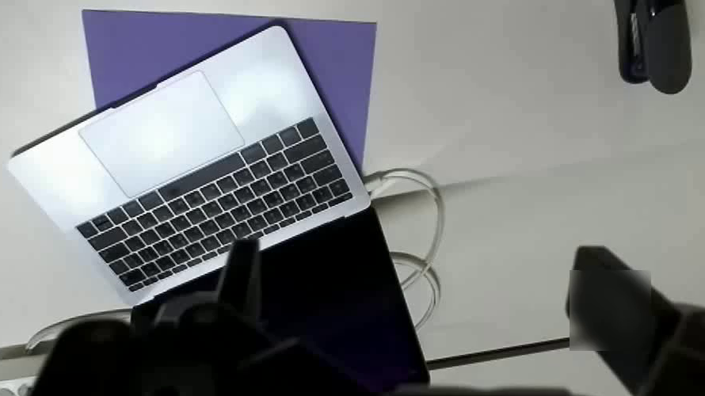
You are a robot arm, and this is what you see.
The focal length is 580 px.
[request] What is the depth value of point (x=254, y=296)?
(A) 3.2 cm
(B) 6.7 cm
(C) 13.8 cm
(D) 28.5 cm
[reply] C
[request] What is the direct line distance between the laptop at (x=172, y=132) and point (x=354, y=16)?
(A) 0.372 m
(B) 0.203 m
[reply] B
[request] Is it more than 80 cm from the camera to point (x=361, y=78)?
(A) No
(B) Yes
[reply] A
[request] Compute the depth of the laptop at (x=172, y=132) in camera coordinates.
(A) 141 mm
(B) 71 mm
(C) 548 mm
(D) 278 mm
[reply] C
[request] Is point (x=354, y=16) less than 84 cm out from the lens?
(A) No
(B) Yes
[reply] B
